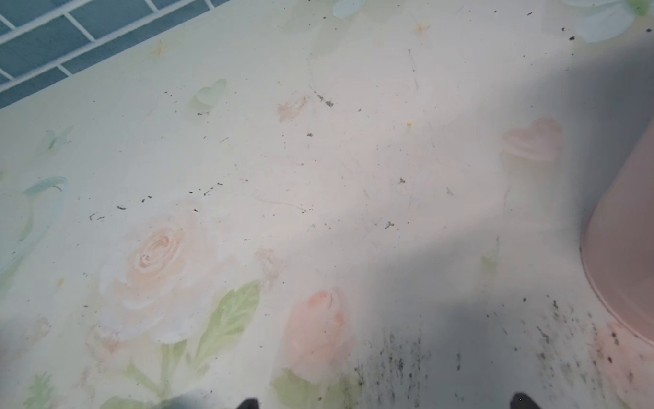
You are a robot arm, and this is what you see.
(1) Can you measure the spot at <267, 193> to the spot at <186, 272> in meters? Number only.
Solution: 0.080
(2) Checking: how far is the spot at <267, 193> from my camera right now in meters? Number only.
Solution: 0.263
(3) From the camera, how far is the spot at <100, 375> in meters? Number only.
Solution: 0.238
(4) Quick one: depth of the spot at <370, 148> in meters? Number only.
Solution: 0.248
